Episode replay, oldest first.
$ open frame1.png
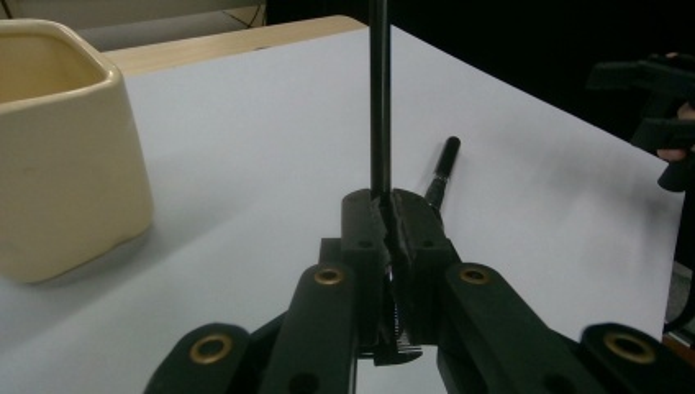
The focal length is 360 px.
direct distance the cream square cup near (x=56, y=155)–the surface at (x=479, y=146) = 37.2 cm
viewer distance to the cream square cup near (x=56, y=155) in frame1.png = 15.8 cm
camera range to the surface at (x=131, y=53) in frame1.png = 42.9 cm
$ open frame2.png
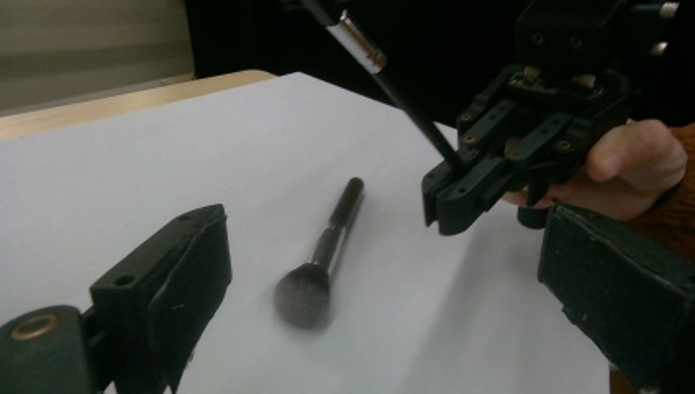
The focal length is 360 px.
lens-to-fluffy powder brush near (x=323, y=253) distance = 24.2 cm
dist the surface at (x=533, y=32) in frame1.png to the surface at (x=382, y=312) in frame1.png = 99.7 cm
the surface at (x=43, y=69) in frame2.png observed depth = 121.0 cm
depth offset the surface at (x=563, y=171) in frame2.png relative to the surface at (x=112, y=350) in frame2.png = 10.5 cm
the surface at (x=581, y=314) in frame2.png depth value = 7.8 cm
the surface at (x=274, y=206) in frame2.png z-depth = 30.5 cm
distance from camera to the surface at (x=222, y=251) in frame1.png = 23.7 cm
